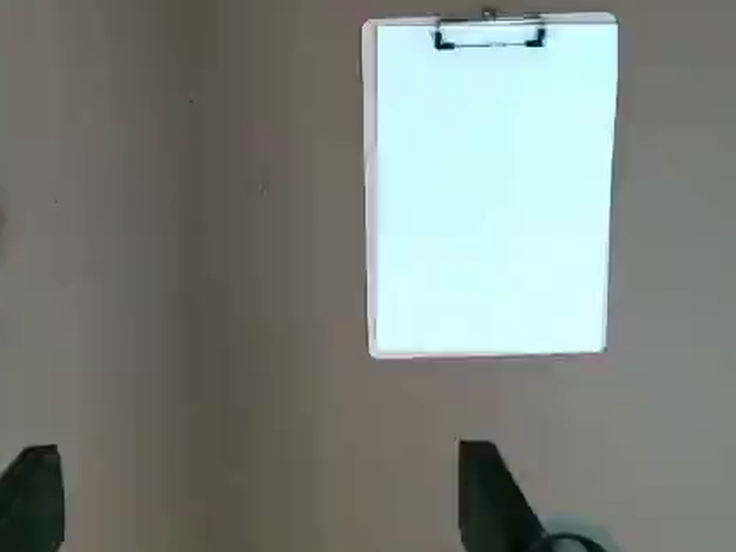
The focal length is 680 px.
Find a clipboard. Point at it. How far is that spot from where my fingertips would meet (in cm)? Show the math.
Where the fingertips would meet: pixel (266, 446), depth ≈ 15.6 cm
Clipboard: pixel (493, 190), depth ≈ 60.9 cm
Ahead = object depth - fingertip depth = 60.9 - 15.6 = 45.3 cm
Right of the fingertips ≈ 18.0 cm
Down from the fingertips ≈ -7.2 cm
Straight-line distance = sqrt(ahead^2 + right^2 + down^2) = sqrt(45.3^2 + 18.0^2 + (-7.2)^2) = 49.3 cm
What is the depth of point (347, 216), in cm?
61.5
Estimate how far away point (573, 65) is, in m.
0.592
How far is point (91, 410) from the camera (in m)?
0.644
